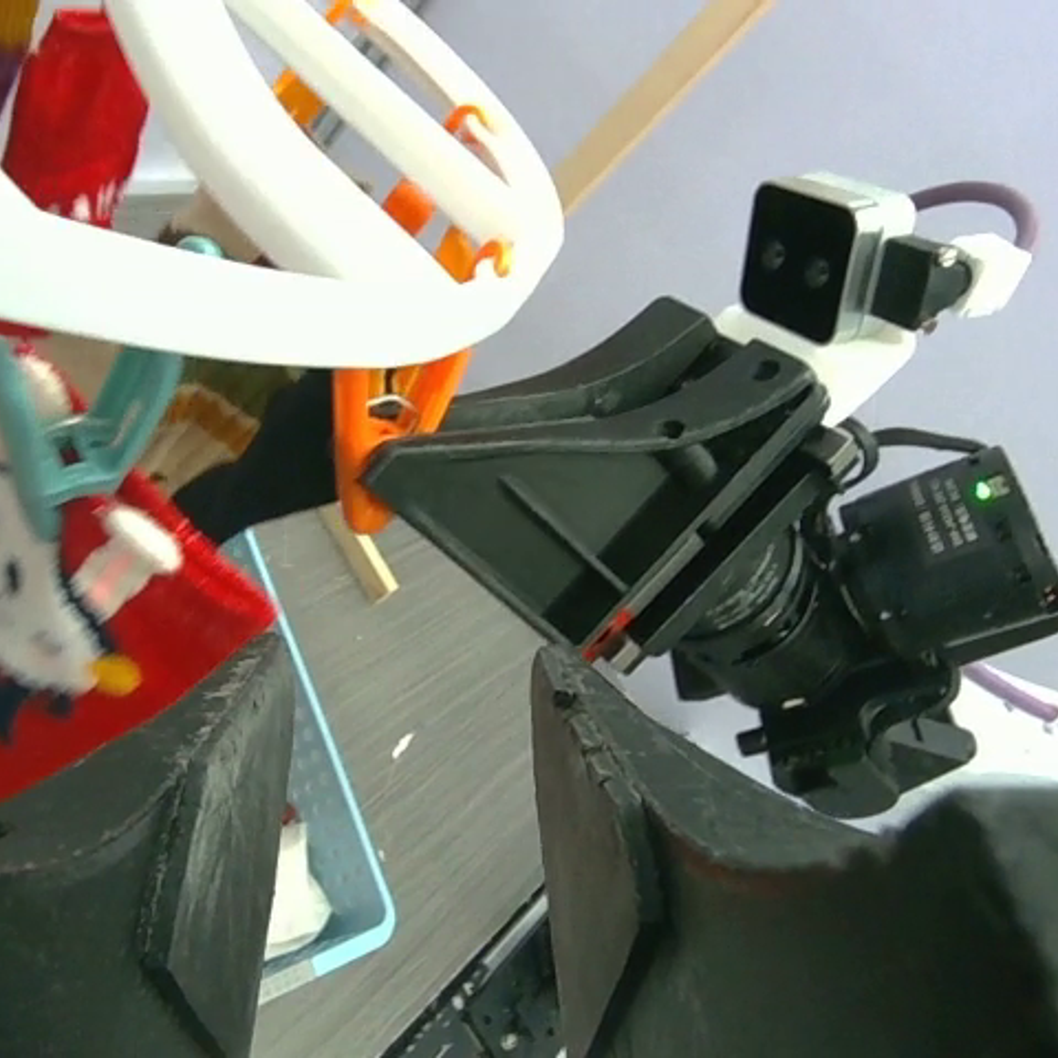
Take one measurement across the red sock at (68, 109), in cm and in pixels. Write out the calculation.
Real size ≈ 5.4 cm
Edges: (16, 97), (142, 128)
Apparent size = sqrt((142 - 16)^2 + (128 - 97)^2) = 130 px
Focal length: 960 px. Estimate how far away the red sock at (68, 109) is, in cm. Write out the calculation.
Distance from the camera = focal length * real size / apparent size = 960 * 5.4 / 130 = 39.9 cm
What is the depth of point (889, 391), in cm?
73.1
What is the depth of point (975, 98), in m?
0.65
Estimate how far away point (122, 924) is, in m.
0.07
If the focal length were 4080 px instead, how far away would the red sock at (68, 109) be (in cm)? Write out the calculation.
Distance from the camera = focal length * real size / apparent size = 4080 * 5.4 / 130 = 169.5 cm
